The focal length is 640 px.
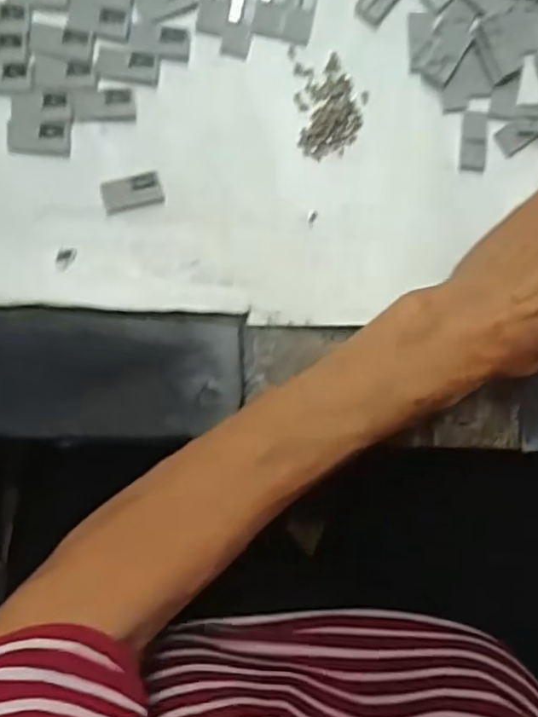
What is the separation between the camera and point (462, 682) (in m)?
0.284

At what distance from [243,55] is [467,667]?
0.313 meters

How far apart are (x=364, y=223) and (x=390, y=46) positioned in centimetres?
8.9

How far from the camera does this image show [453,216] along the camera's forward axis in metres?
0.308

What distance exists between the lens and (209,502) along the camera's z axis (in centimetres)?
24.8

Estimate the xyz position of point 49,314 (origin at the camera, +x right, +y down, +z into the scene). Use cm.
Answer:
(-9.6, -1.9, 30.0)

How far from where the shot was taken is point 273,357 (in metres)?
0.312

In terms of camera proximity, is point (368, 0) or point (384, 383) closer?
point (384, 383)

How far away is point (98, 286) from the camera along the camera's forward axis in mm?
312

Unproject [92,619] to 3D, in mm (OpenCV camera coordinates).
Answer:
(-63, 96, 235)

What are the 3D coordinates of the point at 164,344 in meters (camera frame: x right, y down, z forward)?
(-0.047, -0.006, 0.303)

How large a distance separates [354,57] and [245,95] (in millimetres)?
56

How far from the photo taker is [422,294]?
261 mm

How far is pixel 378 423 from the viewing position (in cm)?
25.0

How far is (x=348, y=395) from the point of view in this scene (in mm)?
253

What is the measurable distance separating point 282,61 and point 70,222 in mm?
127

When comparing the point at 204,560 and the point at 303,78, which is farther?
the point at 303,78

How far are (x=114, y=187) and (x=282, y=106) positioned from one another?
0.292ft

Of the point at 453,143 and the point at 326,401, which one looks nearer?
the point at 326,401

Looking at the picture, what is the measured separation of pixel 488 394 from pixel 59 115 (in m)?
0.245

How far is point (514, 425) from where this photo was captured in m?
0.309
